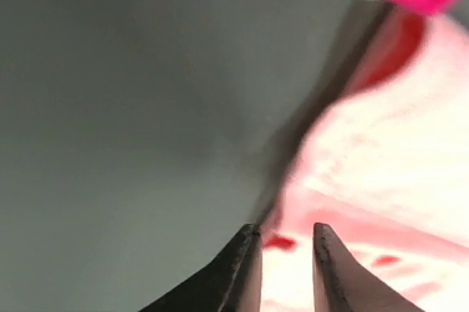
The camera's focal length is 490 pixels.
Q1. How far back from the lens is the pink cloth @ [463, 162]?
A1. approx. 0.200 m

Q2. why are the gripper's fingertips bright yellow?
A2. they aren't, they're dark.

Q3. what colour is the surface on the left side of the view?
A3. it's a dark grey.

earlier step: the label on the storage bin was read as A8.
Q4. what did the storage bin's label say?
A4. it said A8.

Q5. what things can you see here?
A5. i can see a crumpled piece of fabric, a plain flat surface and the two tips of the gripper.

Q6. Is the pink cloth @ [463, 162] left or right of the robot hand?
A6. right

